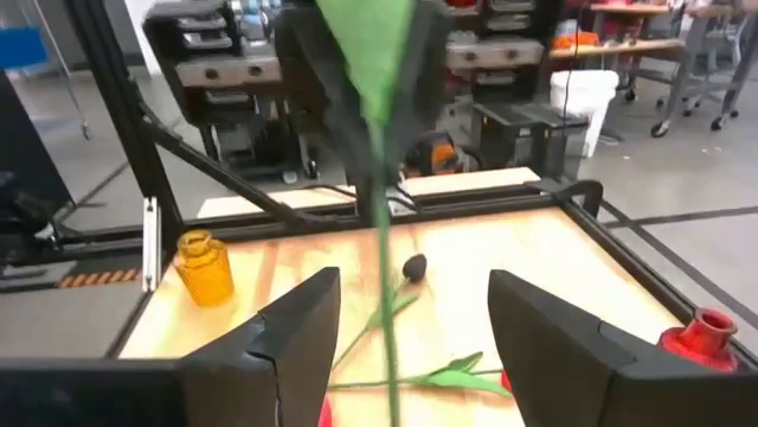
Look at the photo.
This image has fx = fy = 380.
Suppose an object were set at the exact midpoint of the green leaf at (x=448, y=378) and the red vase at (x=699, y=342). Would it show up right of the green leaf in the image? yes
To stop the green leaf from being pushed sideways into the red vase at (x=699, y=342), which side of the green leaf should a stopper go on, left or right, as the camera sees it? right
Suppose a person claims the yellow vase at (x=201, y=265) is farther from the lens than the red vase at (x=699, y=342). Is that person wrong or right? right
To retreat from the yellow vase at (x=201, y=265), should a gripper at the image's centre head left or right in the picture? right
